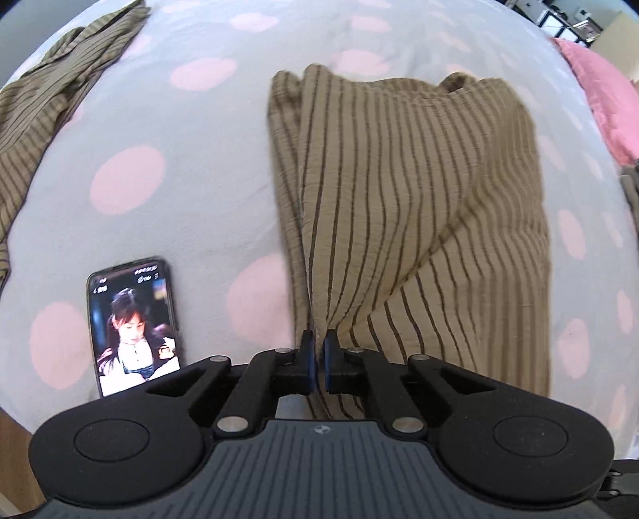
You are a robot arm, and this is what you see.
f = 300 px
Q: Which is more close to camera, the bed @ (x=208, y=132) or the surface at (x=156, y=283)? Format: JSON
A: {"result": "surface at (x=156, y=283)"}
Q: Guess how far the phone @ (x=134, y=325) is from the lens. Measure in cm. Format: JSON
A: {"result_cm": 14.4}
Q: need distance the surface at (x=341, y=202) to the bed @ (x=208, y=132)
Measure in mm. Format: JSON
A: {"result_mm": 125}
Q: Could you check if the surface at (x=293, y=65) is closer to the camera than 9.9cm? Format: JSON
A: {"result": false}
